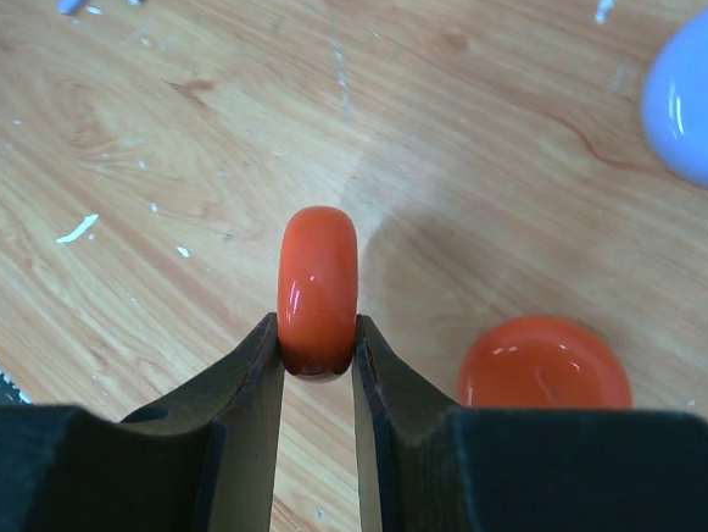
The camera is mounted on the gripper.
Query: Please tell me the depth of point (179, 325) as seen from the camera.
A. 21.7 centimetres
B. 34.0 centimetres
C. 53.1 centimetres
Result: A
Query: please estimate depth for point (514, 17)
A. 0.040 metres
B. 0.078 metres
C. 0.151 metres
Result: C
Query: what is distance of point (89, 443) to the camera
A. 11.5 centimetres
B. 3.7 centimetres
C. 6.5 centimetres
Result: B
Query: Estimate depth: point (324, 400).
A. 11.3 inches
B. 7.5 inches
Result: B
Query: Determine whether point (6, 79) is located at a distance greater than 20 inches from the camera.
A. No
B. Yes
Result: A
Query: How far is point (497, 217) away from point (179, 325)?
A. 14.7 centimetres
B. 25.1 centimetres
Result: A
